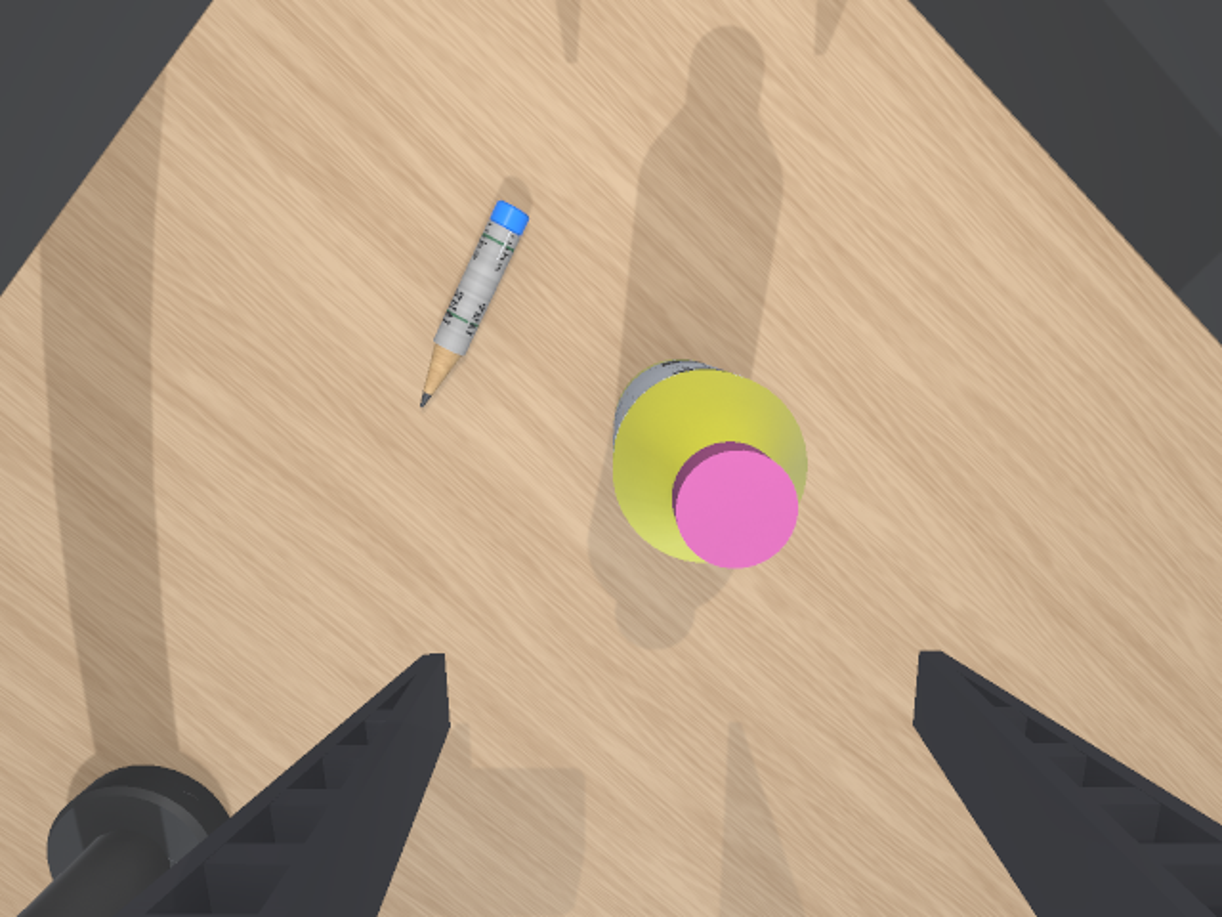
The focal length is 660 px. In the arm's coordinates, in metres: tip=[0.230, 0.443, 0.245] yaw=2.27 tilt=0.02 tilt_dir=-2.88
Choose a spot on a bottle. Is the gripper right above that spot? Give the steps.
Bottle: at (718, 482)
Spot straight below the gripper: (642, 476)
Error right in the image ~ 0.012 m
Error up in the image ~ 0.033 m
Image right, in the arm's axes = (cos(yaw), sin(yaw)) = (cos(2.27), sin(2.27)) = (-0.644, 0.765)
Image up, in the arm's axes = (-sin(yaw), cos(yaw)) = (-0.765, -0.644)
Move = error right * image right + error up * image up = 0.012 * (-0.644, 0.765) + 0.033 * (-0.765, -0.644) = (-0.033, -0.012) m
Target = tip + move = (0.230, 0.443) + (-0.033, -0.012) = (0.197, 0.431) m
Distance to move = sqrt((-0.033)**2 + (-0.012)**2) = 0.035 m
Lined up (within 0.02 m)? 0.035 >= 0.02, so no
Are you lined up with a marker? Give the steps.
Marker: at (474, 293)
Spot straight below the gripper: (642, 476)
Error right in the image ~ -0.074 m
Error up in the image ~ 0.087 m
Image right, in the arm's axes = (cos(yaw), sin(yaw)) = (cos(2.27), sin(2.27)) = (-0.644, 0.765)
Image up, in the arm's axes = (-sin(yaw), cos(yaw)) = (-0.765, -0.644)
Move = error right * image right + error up * image up = -0.074 * (-0.644, 0.765) + 0.087 * (-0.765, -0.644) = (-0.019, -0.113) m
Target = tip + move = (0.230, 0.443) + (-0.019, -0.113) = (0.211, 0.330) m
Distance to move = sqrt((-0.019)**2 + (-0.113)**2) = 0.115 m
Lined up (within 0.02 m)? 0.115 >= 0.02, so no
